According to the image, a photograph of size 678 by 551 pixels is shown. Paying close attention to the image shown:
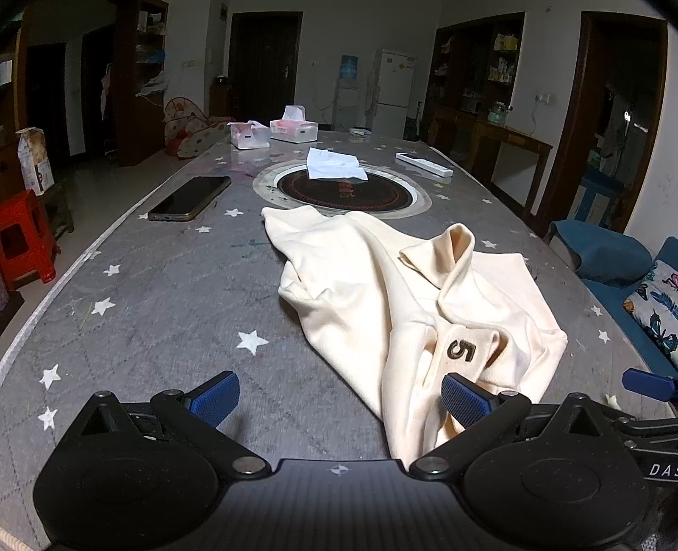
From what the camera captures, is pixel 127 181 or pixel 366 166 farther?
pixel 127 181

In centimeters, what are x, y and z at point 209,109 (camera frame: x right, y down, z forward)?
(-176.3, -253.0, 340.0)

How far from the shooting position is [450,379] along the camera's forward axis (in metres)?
0.131

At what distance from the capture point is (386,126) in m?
4.033

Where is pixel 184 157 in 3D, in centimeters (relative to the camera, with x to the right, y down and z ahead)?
(-165.6, -149.0, 280.6)

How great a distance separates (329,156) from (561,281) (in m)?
0.522

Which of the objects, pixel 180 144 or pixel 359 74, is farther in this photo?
pixel 359 74

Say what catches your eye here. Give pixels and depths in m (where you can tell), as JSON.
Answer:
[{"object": "grey star-patterned table", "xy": [169, 305], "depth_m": 0.248}, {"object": "phone", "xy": [190, 196], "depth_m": 0.418}, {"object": "white remote", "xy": [423, 163], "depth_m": 0.697}, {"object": "round black hotplate inset", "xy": [343, 193], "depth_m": 0.507}, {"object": "white cloth", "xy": [334, 163], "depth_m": 0.616}, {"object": "red stool", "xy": [21, 237]}]

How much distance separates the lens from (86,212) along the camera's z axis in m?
1.838

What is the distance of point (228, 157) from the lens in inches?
25.36

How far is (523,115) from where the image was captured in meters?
2.101

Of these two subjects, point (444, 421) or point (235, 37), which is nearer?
point (444, 421)

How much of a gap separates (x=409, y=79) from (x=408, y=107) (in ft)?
1.555

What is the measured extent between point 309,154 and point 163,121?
3824mm

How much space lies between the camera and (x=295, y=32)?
130.62 inches

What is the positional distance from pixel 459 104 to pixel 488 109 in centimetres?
102.1

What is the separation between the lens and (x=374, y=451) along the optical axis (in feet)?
0.559

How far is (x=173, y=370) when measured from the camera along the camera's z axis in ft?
0.649
